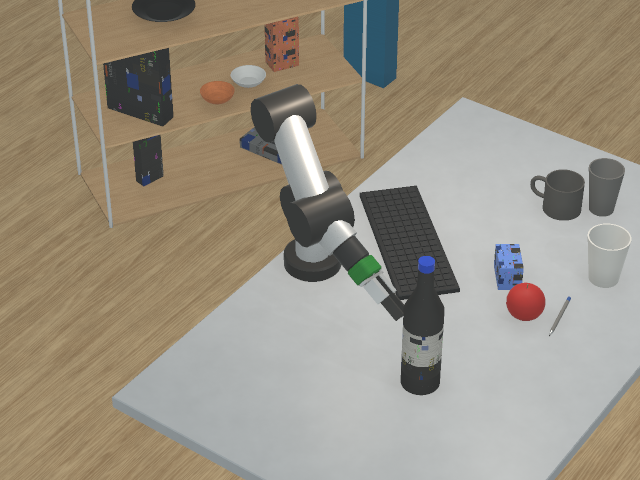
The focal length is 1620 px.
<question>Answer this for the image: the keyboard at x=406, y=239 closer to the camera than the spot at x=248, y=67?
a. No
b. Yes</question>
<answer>b</answer>
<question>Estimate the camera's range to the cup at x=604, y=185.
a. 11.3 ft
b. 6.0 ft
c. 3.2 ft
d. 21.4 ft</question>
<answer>a</answer>
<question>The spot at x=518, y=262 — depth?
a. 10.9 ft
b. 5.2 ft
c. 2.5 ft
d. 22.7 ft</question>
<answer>a</answer>
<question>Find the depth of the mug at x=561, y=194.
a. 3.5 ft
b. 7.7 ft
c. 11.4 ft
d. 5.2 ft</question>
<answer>c</answer>
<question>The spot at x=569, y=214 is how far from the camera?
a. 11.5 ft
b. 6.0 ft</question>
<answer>a</answer>
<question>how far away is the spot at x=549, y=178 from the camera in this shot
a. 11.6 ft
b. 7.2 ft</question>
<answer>a</answer>
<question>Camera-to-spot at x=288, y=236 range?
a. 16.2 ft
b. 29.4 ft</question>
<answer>a</answer>
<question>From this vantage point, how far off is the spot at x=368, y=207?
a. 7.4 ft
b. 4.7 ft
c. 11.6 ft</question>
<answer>c</answer>
